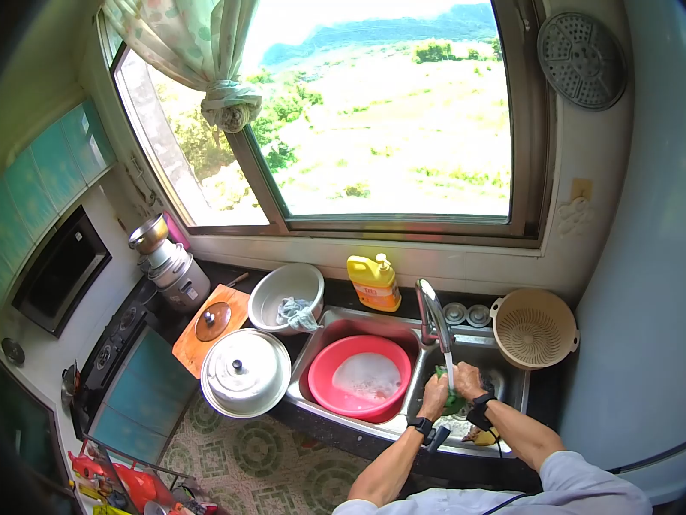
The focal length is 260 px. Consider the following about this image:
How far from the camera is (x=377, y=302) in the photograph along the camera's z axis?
2.799 ft

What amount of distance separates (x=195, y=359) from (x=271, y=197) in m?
0.752

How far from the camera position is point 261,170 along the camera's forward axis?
0.826 meters

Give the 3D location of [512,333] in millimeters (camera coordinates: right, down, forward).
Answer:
(512, 237, 655)

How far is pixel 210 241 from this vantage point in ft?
4.556

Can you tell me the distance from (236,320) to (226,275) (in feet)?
3.116

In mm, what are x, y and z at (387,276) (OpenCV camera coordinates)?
(132, 58, 771)

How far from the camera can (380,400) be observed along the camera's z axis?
80.2cm

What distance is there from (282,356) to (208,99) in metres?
0.797

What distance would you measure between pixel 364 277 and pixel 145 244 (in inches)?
41.18

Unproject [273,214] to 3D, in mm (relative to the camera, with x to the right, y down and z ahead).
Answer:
(-261, -159, 948)

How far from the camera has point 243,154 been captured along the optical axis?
0.789 m

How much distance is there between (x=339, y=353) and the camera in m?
0.876

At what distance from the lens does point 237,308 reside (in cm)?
109.8

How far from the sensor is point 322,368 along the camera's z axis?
2.777 feet

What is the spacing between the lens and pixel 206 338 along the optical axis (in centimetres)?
99.9

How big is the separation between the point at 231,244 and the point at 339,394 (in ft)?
3.139
